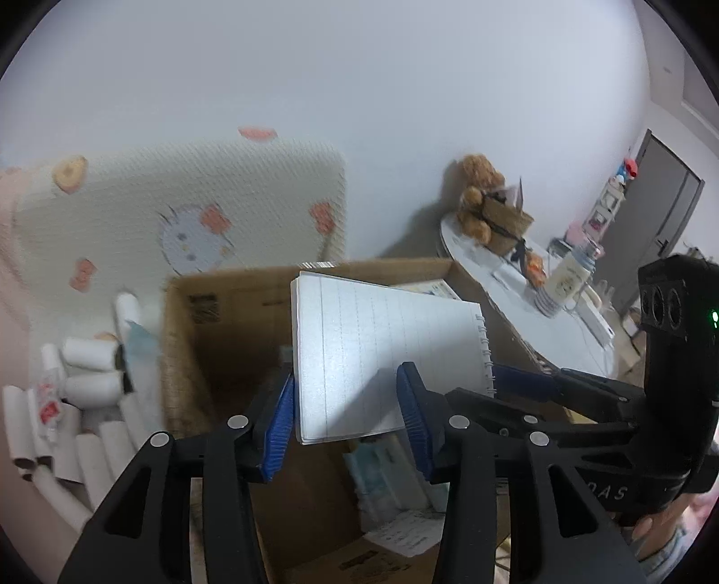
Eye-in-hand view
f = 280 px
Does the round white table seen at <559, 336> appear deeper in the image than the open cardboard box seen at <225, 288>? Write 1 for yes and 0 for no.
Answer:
1
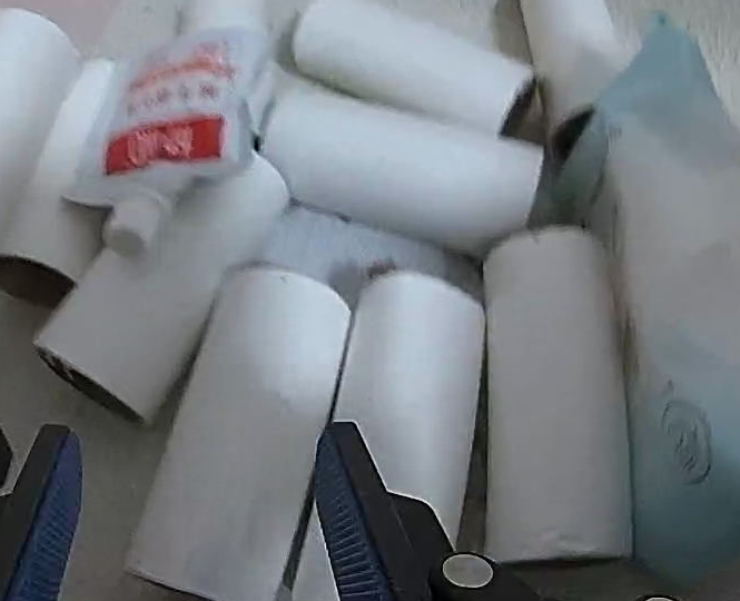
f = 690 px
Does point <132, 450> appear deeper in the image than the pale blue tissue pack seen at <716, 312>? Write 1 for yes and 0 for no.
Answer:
1
